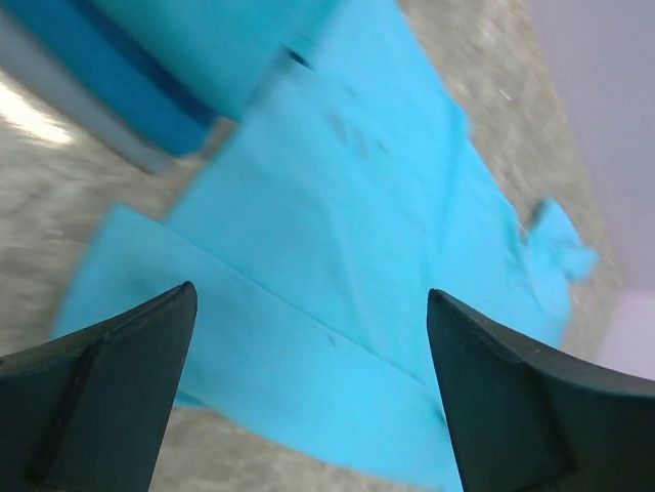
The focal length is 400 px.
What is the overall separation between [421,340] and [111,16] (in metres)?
0.357

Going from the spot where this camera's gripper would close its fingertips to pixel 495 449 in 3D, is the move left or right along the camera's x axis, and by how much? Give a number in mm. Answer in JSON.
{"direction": "right", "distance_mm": 44}

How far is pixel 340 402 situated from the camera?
343mm

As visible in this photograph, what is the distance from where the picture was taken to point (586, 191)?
60.3cm

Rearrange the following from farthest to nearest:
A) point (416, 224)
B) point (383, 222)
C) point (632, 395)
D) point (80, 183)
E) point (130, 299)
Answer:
point (416, 224)
point (383, 222)
point (130, 299)
point (80, 183)
point (632, 395)

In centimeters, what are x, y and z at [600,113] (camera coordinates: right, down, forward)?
(34.3, -16.9, 49.5)

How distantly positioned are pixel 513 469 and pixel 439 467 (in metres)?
0.444

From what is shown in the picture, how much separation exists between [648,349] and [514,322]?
43.9 cm

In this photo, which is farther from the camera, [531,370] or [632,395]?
[531,370]

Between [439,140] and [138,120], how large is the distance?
272 millimetres

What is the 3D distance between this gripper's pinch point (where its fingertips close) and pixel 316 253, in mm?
155

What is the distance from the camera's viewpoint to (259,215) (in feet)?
0.882

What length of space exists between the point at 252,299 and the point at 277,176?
0.086 m

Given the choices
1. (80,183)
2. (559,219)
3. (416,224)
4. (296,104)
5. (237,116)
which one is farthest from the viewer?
(559,219)

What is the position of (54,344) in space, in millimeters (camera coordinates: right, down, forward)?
(-62, 22, 90)

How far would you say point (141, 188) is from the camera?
0.724 feet

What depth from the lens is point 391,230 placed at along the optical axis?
1.148ft

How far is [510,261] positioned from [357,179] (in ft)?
0.896

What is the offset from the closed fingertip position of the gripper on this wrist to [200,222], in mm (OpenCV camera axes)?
(-71, -33, 95)

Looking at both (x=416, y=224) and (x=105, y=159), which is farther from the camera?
(x=416, y=224)

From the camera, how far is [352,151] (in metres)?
0.309

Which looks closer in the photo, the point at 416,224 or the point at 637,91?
the point at 416,224

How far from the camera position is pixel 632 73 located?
17.03 inches

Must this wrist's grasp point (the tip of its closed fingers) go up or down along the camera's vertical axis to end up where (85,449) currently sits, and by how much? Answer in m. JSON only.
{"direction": "down", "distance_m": 0.024}

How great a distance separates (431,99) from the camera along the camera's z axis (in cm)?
35.6

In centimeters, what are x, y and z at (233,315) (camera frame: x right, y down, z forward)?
(-6.2, 4.4, 26.8)

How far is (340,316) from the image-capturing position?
0.328m
